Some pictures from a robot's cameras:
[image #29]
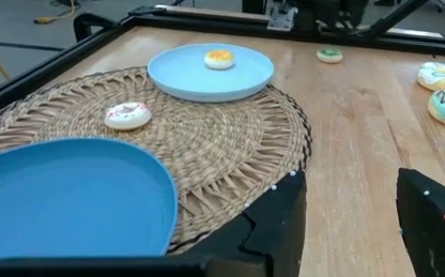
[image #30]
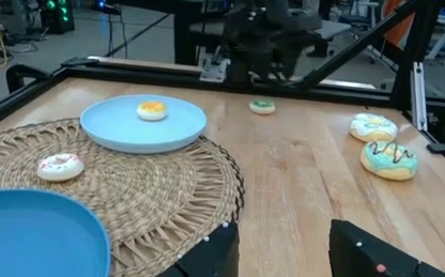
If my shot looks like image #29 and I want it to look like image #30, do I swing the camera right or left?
right

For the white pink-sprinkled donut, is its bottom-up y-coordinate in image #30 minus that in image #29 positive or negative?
negative

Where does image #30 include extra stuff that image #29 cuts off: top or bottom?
top

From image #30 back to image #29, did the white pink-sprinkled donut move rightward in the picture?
yes

